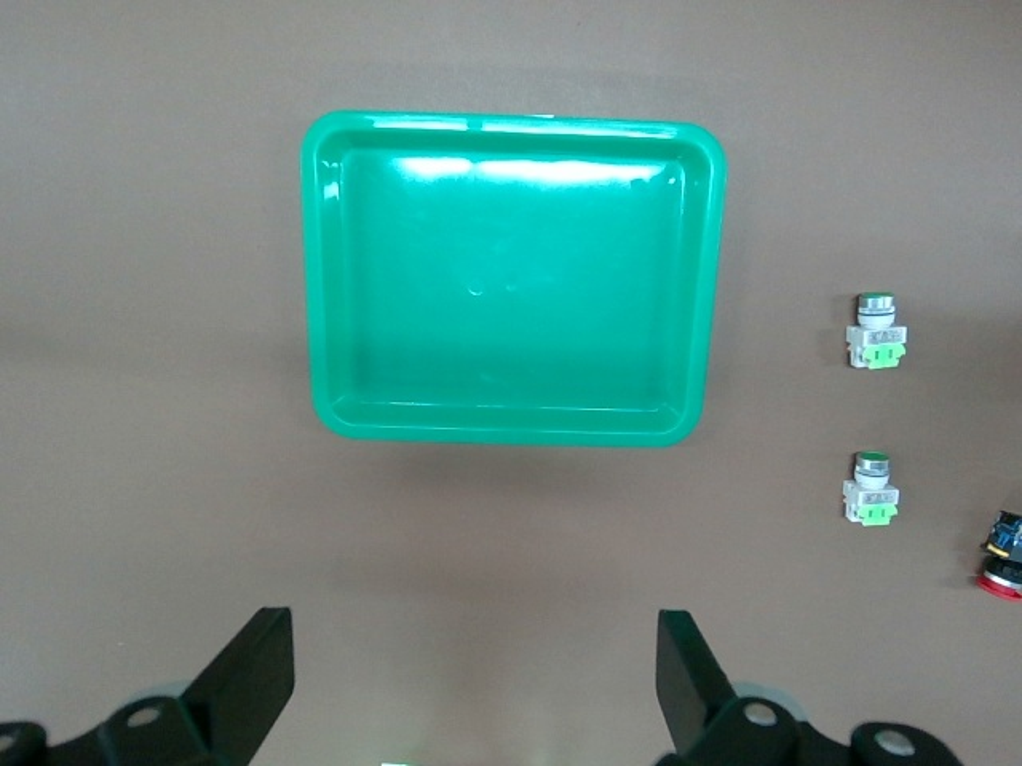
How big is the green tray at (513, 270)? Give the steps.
Physical size ≈ 33.0 cm
Opposite edges: (307, 274), (714, 285)
Size in the image = √((714 − 307)² + (285 − 274)²) = 407 px
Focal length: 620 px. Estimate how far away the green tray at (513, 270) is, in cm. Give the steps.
Depth = focal length × physical size / size in the image = 620 × 33.0 / 407 = 50.3 cm
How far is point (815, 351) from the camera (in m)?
0.548
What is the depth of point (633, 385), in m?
0.554
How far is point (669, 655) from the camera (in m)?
0.136
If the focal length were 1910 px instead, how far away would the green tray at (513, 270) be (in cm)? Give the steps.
Depth = focal length × physical size / size in the image = 1910 × 33.0 / 407 = 154.9 cm
